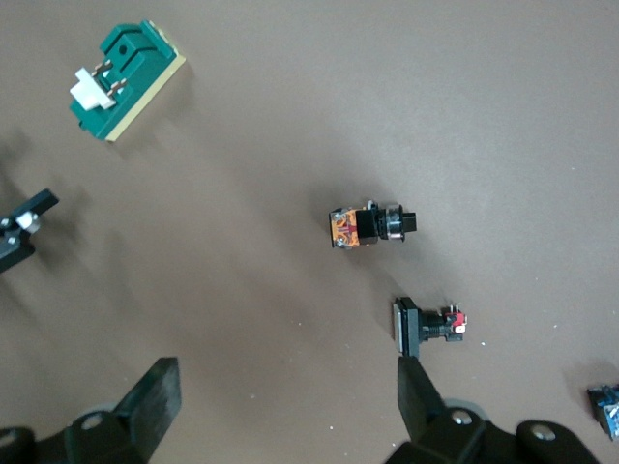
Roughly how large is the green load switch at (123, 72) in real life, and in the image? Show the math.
Physical size ≈ 12.4 cm
Edge pixels: (79, 123), (160, 31)
Size in the image = sqrt((160 - 79)^2 + (123 - 31)^2) = 123 px
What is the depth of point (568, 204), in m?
0.331
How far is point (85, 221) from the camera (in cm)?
42.6
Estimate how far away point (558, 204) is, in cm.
33.3
